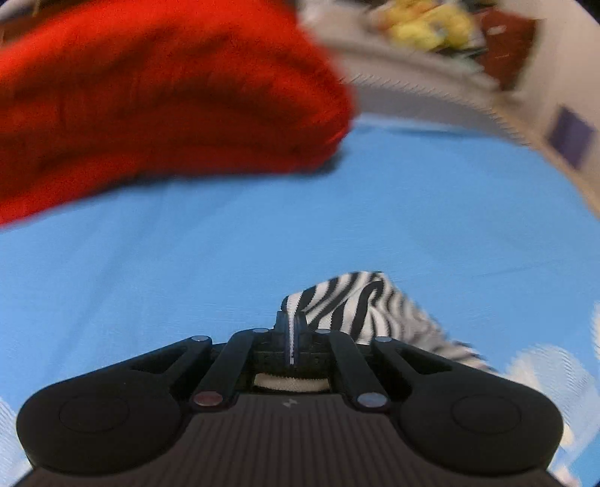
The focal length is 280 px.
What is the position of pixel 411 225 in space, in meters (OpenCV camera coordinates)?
(0.168, -0.037, 0.378)

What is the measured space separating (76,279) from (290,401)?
1.105 ft

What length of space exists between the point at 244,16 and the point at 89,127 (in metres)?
0.242

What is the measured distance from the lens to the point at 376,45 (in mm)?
675

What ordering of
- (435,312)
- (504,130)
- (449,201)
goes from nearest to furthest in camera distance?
(435,312) < (449,201) < (504,130)

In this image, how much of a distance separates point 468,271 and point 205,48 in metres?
0.425

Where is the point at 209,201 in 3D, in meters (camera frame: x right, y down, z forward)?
(-0.117, -0.069, 0.367)

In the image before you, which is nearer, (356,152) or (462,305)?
(462,305)

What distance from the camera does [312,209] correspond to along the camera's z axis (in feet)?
1.232

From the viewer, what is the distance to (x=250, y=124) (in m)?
0.300

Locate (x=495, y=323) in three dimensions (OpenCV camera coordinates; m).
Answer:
(0.260, 0.093, 0.285)

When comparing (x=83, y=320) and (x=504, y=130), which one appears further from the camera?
(x=504, y=130)

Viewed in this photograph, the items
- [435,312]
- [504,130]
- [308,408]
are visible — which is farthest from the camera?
[504,130]

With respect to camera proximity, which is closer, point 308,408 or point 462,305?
point 308,408

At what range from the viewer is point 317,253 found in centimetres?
32.9

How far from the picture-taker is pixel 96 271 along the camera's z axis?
27.8 centimetres

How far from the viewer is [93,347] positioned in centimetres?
22.2

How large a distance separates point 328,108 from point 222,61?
14.6 centimetres

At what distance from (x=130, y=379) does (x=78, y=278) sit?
0.301 meters

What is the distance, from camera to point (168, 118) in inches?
10.55

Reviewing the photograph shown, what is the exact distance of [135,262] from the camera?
0.962ft

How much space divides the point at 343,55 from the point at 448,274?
69.9 cm

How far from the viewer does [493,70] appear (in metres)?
0.737
